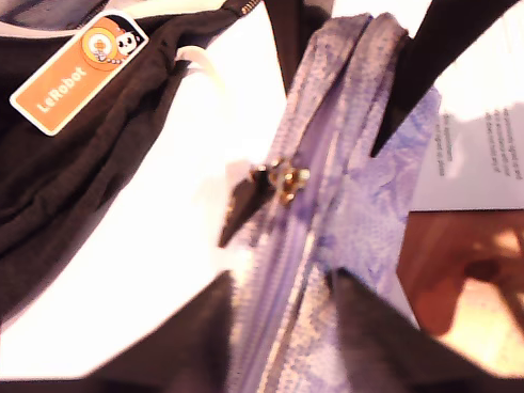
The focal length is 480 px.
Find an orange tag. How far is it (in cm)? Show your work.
Pixel: (101, 49)
Edge pixels: (28, 119), (133, 20)
Size in pixels = √((133 − 28)² + (119 − 20)²) = 144 px
Physical size ≈ 10.1 cm
Distance = focal length × physical size ÷ size in pixels = 480 × 10.1 ÷ 144 = 33.7 cm
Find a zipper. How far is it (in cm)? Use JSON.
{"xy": [296, 177], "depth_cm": 12.3}
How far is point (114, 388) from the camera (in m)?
0.06
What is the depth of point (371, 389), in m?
0.10
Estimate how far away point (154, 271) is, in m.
0.26
